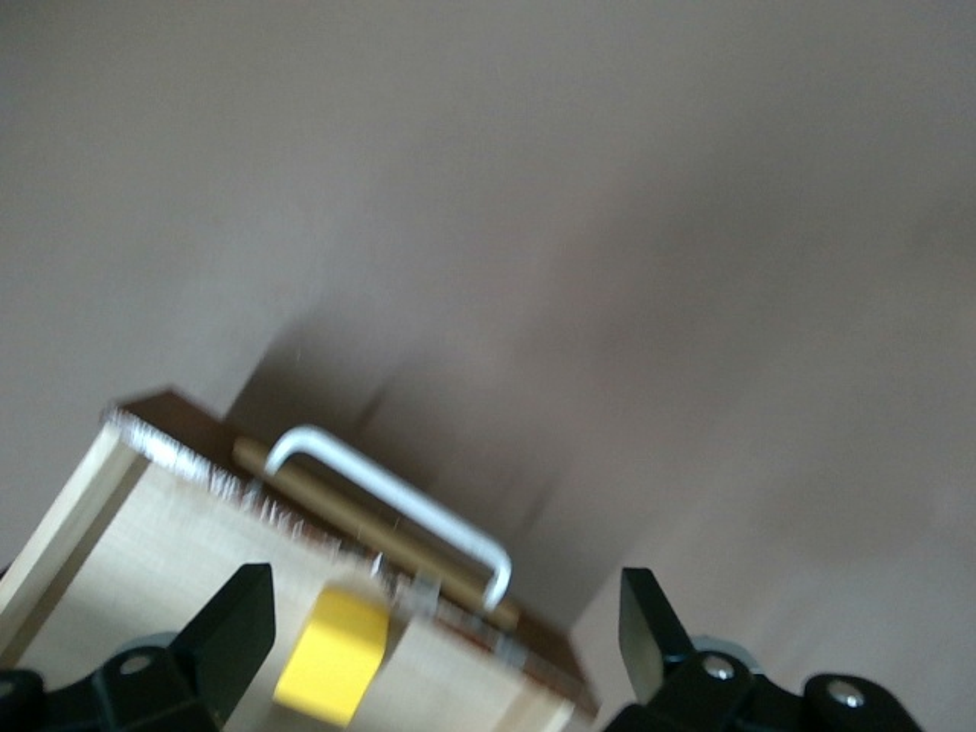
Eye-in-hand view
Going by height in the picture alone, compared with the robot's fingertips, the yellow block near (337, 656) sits lower.
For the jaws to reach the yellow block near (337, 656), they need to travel 8.2 centimeters left, 13.8 centimeters down and 18.0 centimeters forward.
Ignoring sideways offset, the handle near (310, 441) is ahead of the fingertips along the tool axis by 18.9 centimeters.
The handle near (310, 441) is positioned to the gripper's left.
